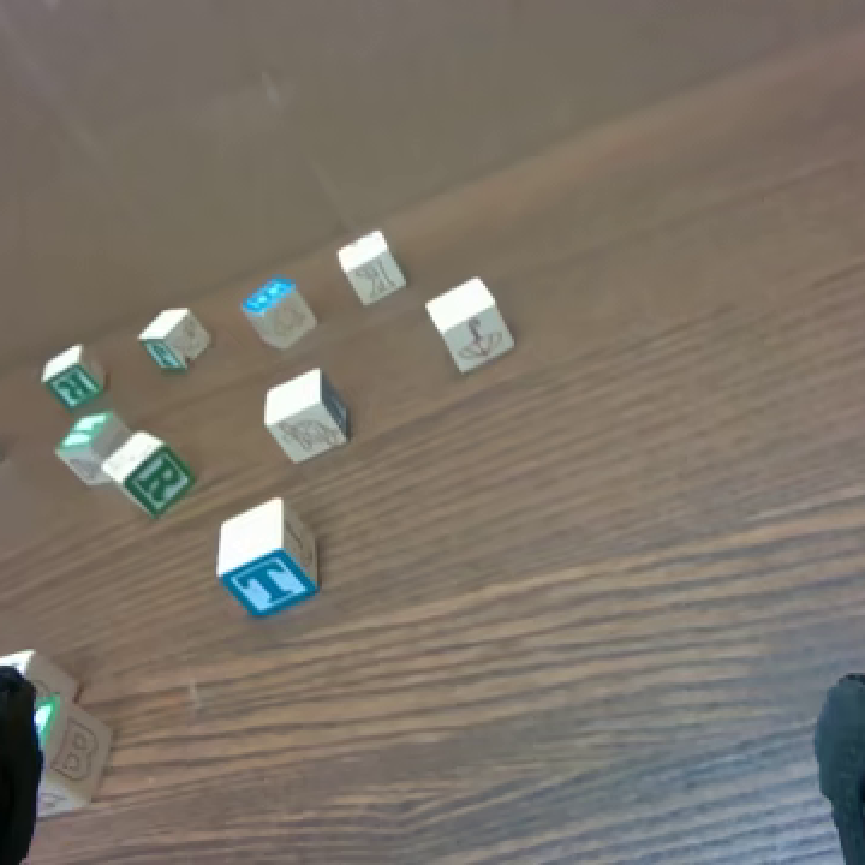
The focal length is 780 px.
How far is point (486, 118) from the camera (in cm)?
53.1
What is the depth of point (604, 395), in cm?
33.1
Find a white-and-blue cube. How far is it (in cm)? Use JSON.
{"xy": [275, 308], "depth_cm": 47.4}
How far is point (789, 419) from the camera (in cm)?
27.9
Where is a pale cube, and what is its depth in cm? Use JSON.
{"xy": [306, 412], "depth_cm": 37.0}
